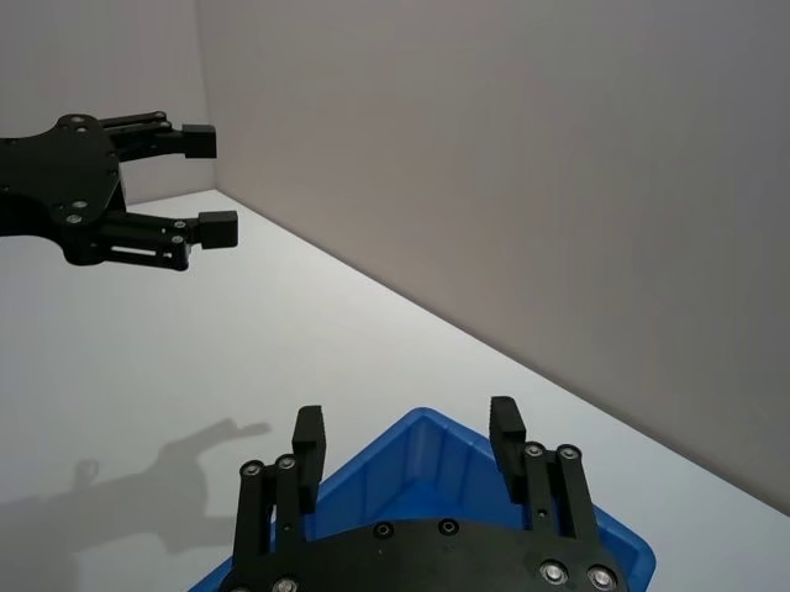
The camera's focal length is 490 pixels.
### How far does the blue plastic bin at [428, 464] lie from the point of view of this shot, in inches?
15 in

